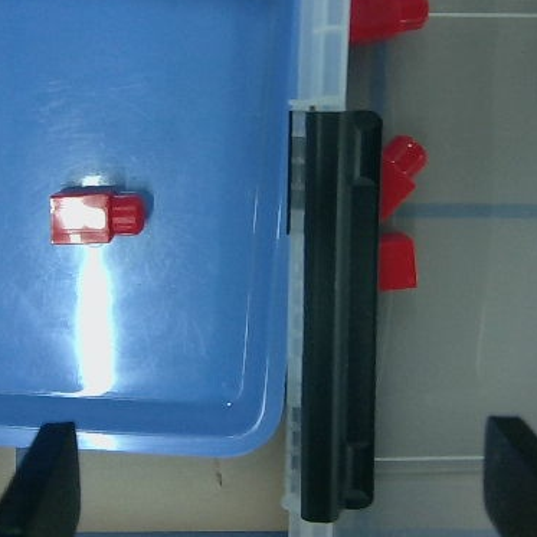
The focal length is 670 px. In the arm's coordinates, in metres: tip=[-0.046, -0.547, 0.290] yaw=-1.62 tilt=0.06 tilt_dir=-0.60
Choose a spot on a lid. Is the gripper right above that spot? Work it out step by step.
Lid: pixel (59, 55)
Going straight down, the gripper lands at: (235, 251)
Error right in the picture ≈ -0.112 m
Error up in the picture ≈ 0.132 m
Picture right, in the arm's axes = (cos(yaw), sin(yaw)) = (cos(-1.62), sin(-1.62)) = (-0.049, -0.999)
Picture up, in the arm's axes = (-sin(yaw), cos(yaw)) = (0.999, -0.049)
Move = error right × picture right + error up × picture up = -0.112 × (-0.049, -0.999) + 0.132 × (0.999, -0.049) = (0.137, 0.105) m
Goal = tip + move = (-0.046, -0.547) + (0.137, 0.105) = (0.091, -0.442) m
Length of the move = √(0.137² + 0.105²) = 0.173 m
Lined up (within 0.02 m)? 0.173 ≥ 0.02, so no
